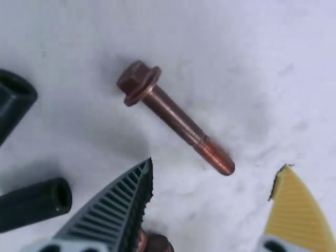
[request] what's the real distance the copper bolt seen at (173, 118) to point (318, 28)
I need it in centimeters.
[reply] 8.2
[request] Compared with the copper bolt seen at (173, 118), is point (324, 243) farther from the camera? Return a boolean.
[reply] False
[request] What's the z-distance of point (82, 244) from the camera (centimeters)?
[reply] 7.8
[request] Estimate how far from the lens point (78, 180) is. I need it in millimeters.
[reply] 131
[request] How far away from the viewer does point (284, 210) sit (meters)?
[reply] 0.090
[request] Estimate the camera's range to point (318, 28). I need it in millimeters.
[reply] 114
